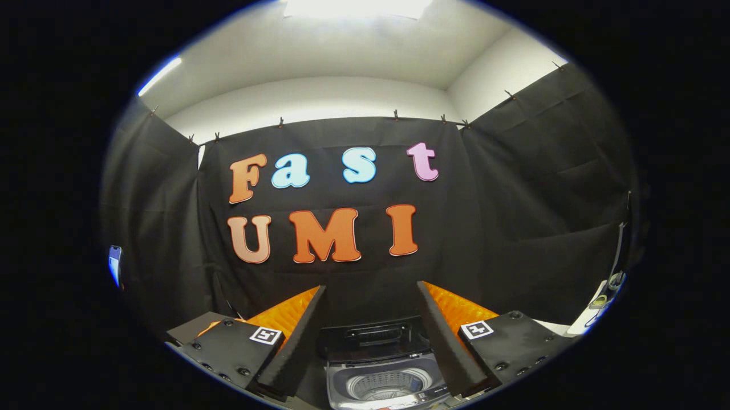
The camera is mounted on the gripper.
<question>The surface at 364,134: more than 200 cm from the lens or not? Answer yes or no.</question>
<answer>no</answer>
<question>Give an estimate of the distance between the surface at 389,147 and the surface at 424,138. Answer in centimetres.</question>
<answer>About 31.1 cm, straight-line.</answer>
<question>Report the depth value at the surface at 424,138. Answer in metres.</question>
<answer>Maybe 1.216 m.</answer>
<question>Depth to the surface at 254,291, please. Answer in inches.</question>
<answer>Roughly 33.6 in.</answer>
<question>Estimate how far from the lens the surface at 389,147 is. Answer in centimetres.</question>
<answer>Somewhere near 113.7 cm.</answer>
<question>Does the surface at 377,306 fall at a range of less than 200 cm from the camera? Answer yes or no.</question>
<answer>yes</answer>
